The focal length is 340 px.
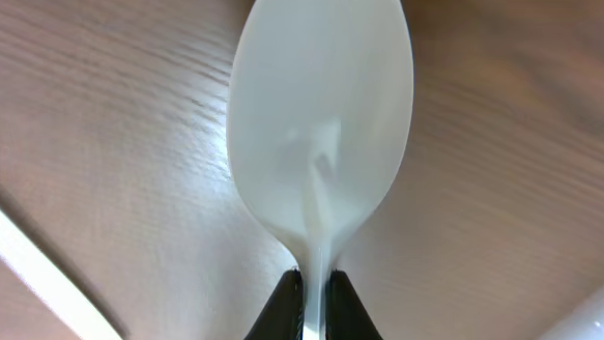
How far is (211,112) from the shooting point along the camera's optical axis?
122 mm

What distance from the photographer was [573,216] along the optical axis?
0.14 metres

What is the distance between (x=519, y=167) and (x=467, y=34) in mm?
59

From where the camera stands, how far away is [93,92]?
0.12 m

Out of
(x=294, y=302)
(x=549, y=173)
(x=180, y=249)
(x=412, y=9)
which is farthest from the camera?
(x=180, y=249)

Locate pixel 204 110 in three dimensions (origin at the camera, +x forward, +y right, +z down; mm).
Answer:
(122, -35, -21)

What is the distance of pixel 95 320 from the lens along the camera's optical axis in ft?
0.59

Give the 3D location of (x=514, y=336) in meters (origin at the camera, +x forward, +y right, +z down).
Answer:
(0.182, 0.118, 0.092)

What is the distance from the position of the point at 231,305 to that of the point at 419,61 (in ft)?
0.47

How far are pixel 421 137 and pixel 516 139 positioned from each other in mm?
37

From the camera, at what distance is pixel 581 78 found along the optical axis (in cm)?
11.4

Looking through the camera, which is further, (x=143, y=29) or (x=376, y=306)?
(x=376, y=306)

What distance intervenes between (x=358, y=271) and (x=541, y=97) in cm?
10.3

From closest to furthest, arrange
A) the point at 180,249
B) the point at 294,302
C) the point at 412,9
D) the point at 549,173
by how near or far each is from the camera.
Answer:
the point at 294,302, the point at 412,9, the point at 549,173, the point at 180,249

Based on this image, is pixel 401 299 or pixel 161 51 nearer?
pixel 161 51

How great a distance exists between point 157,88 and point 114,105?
0.059ft

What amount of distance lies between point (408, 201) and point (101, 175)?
12.6 centimetres

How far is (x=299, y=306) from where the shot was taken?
0.07 meters

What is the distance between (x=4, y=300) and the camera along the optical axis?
17.2 centimetres

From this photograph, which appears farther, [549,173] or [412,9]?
[549,173]

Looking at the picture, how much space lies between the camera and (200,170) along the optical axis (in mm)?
134

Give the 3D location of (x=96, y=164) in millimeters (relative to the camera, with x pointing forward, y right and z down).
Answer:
(134, -81, -2)

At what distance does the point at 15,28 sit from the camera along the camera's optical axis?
0.360ft
